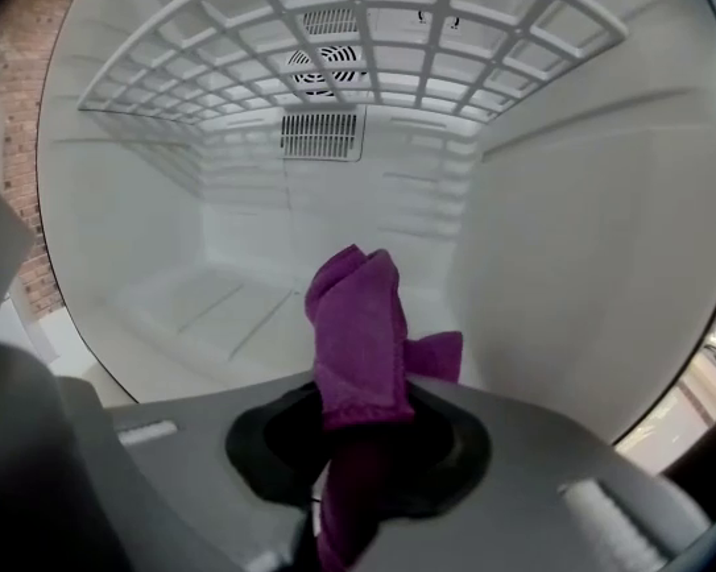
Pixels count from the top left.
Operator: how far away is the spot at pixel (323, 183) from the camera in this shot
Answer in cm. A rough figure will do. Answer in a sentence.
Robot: It's 20 cm away.
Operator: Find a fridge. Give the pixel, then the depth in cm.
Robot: (186, 256), 23 cm
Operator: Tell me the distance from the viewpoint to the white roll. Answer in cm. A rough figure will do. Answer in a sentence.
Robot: I can't answer that: there isn't a white roll in the photo.
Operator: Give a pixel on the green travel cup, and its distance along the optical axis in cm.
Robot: I don't see a green travel cup.
